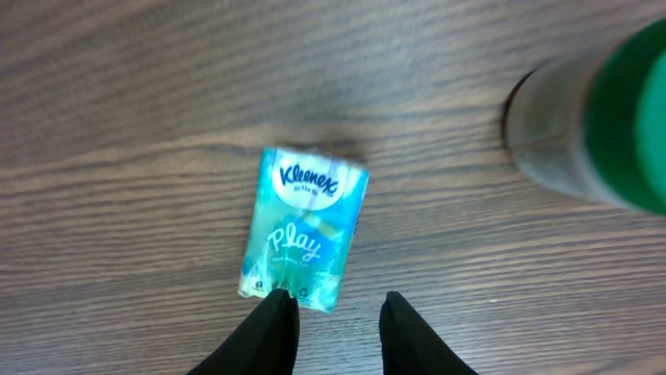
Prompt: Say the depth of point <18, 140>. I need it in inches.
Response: Depth: 7.3 in.

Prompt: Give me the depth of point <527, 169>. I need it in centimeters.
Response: I'd say 16.4 cm.

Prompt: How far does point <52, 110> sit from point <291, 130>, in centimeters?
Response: It's about 13.2 cm.

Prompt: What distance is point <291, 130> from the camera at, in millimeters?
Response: Approximately 180 mm.

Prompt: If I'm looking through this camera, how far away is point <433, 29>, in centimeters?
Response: The camera is 16.9 cm from point <433, 29>.

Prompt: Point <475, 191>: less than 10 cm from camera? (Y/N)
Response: N

